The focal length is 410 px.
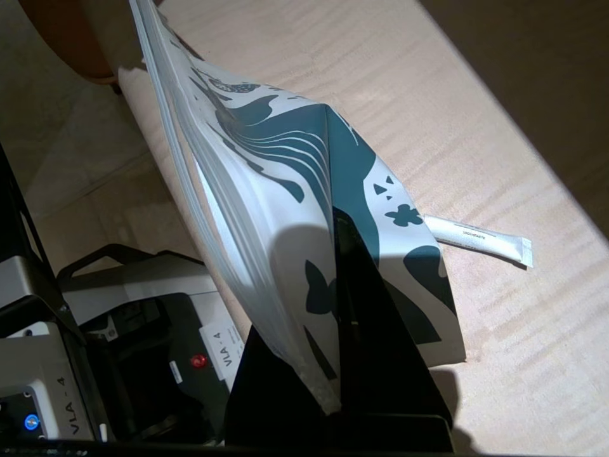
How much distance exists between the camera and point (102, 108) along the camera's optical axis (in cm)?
120.5

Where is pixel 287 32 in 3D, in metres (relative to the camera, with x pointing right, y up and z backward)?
(-0.012, 0.139, -0.289)

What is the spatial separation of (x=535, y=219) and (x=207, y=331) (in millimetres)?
641

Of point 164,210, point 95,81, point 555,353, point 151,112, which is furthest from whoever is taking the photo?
point 164,210

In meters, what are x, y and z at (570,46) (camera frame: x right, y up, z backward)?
(0.168, 0.115, -0.266)

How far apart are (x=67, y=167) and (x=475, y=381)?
1.270m

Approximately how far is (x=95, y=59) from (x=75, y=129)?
646 millimetres

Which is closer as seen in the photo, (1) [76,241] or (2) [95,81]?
(2) [95,81]

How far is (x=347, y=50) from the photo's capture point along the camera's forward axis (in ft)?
0.921

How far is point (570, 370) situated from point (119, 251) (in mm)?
826

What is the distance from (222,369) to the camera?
2.437ft

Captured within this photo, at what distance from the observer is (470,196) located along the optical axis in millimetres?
251

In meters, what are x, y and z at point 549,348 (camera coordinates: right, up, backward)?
(0.134, -0.066, -0.229)

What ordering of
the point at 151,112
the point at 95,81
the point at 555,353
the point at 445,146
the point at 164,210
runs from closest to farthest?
the point at 555,353 < the point at 445,146 < the point at 151,112 < the point at 95,81 < the point at 164,210

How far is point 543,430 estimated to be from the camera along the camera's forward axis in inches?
8.69

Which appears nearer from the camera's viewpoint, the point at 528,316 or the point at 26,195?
the point at 528,316

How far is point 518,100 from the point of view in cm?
26.1

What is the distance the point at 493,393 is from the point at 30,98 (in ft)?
4.924

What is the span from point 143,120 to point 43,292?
0.305m

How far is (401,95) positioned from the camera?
27.0 cm

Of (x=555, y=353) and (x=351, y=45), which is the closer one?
(x=555, y=353)

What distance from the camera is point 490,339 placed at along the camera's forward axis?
23.3 centimetres

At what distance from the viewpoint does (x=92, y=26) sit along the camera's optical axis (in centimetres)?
32.2
